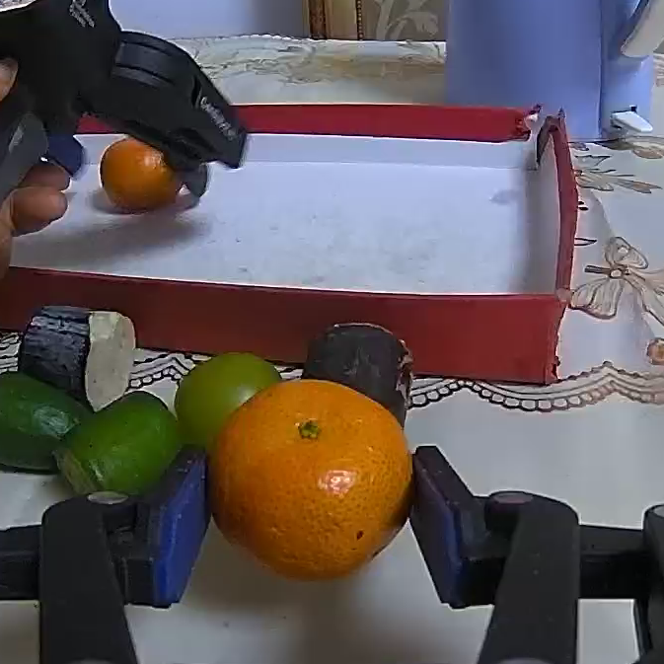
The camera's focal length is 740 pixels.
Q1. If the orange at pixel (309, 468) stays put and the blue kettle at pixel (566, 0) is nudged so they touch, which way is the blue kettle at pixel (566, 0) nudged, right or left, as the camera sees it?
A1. left

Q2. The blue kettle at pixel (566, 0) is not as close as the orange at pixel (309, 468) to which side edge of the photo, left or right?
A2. left

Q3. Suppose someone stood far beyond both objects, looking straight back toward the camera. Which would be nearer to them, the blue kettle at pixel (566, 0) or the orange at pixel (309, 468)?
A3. the blue kettle

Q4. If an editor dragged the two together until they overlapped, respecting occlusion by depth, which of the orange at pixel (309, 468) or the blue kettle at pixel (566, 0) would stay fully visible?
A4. the orange

